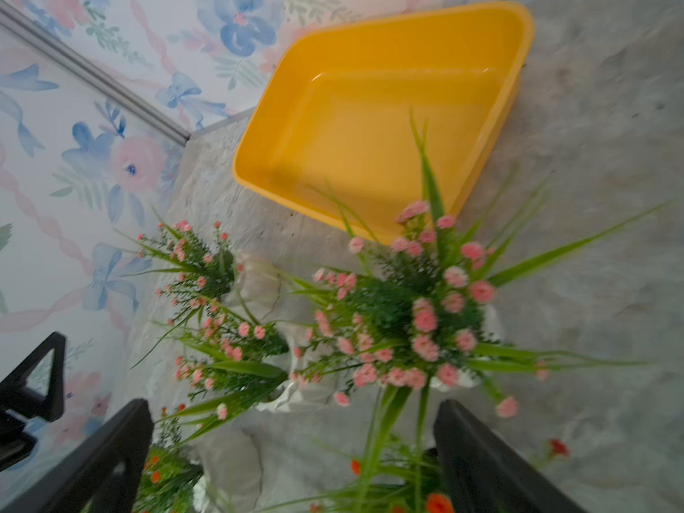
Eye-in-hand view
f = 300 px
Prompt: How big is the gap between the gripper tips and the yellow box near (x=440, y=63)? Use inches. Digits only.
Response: 17.3

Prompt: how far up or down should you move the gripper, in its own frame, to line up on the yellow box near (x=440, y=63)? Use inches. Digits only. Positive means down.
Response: -4.3

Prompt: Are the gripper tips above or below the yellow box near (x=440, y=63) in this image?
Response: below

